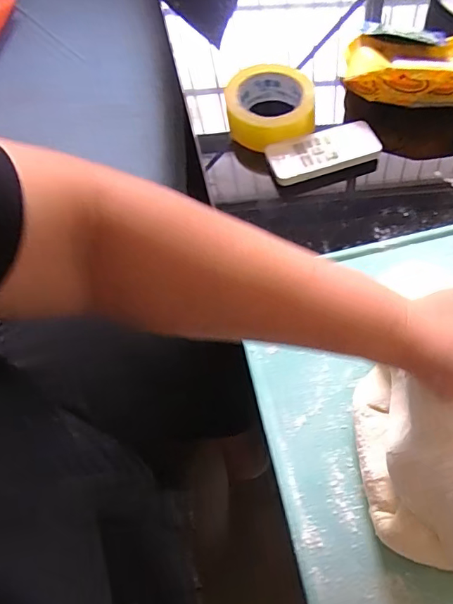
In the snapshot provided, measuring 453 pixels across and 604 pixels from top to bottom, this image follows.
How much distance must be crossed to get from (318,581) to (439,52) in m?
0.597

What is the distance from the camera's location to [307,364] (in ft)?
1.448

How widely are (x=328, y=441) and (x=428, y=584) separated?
5.19 inches

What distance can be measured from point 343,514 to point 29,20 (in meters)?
0.904

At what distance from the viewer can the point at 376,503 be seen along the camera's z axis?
357 mm

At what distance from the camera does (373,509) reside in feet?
1.176

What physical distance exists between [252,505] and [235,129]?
23.94 inches

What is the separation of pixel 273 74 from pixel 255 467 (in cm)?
62.1

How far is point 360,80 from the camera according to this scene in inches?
21.69

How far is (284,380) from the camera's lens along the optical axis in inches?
17.32

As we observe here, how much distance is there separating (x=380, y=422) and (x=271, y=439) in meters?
0.095

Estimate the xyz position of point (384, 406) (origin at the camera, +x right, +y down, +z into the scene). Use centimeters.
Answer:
(13.8, 8.9, 38.5)

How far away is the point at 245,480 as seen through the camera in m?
0.842

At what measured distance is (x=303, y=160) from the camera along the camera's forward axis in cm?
54.5

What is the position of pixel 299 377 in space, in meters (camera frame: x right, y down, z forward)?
(0.074, 0.070, 0.437)

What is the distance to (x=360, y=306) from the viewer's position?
293mm

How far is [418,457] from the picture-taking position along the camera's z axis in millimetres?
304

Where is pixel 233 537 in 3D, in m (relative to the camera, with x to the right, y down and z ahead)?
(0.029, 0.393, 0.821)
